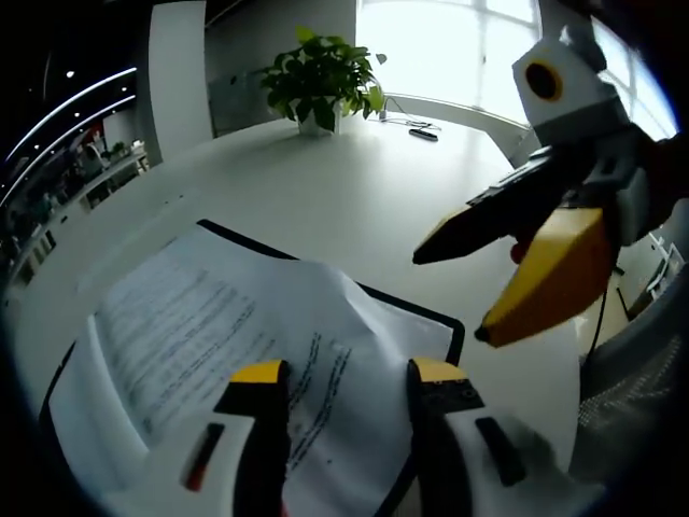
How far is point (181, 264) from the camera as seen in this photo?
0.18m

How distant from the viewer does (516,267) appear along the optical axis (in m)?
0.19

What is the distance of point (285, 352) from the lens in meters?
0.12

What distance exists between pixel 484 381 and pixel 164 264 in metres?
0.30

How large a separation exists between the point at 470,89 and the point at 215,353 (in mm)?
2335

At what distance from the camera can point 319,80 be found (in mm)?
461

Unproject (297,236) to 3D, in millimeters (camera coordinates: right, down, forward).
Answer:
(-51, -23, 227)

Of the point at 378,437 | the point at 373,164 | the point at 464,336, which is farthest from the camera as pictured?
the point at 373,164

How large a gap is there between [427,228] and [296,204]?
0.534ft

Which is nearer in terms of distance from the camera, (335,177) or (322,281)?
(322,281)

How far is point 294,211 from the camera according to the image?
0.27 metres

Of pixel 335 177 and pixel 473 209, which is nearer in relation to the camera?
pixel 473 209

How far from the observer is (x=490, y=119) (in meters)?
1.42

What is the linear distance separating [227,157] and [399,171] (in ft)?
1.44

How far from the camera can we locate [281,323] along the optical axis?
0.14 metres

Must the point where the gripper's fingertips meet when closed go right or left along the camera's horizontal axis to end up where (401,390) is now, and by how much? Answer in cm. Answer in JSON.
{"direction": "right", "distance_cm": 2.5}

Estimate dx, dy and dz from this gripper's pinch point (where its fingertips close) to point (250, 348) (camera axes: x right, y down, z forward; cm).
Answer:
(-6.4, -0.3, 0.9)

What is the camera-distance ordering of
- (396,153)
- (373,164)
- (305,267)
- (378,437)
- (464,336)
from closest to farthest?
(378,437) < (464,336) < (305,267) < (373,164) < (396,153)

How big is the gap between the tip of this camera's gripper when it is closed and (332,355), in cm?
1.4

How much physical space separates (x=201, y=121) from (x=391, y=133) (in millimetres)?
2576

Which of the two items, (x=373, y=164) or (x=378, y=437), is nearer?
(x=378, y=437)

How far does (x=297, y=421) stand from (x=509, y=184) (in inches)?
7.16

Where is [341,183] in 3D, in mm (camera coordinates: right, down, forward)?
(-9, -112, 326)

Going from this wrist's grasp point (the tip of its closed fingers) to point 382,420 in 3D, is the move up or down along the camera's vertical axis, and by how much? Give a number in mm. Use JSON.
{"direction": "down", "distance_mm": 24}

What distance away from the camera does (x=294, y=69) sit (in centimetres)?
46.3

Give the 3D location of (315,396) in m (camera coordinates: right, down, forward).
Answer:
(-0.017, 0.073, 0.104)

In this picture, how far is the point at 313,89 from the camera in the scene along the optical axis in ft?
1.58
